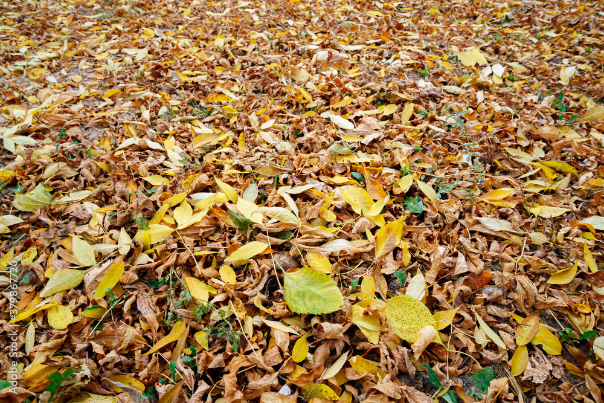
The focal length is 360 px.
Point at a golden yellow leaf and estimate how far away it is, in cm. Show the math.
Location: (407, 316)
Opposite edges: (388, 299), (421, 328)
Apparent size = sqrt((421 - 388)**2 + (328 - 299)**2) = 44 px
Actual size ~ 5.8 cm
Distance from the camera = focal length * actual size / apparent size = 360 * 5.8 / 44 = 47.5 cm
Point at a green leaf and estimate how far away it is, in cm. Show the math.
Location: (311, 292)
Opposite edges: (283, 281), (343, 303)
Apparent size = sqrt((343 - 283)**2 + (303 - 281)**2) = 64 px
Actual size ~ 8.7 cm
Distance from the camera = focal length * actual size / apparent size = 360 * 8.7 / 64 = 48.9 cm
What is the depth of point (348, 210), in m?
0.617
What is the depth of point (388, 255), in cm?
55.5
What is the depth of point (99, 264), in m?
0.542
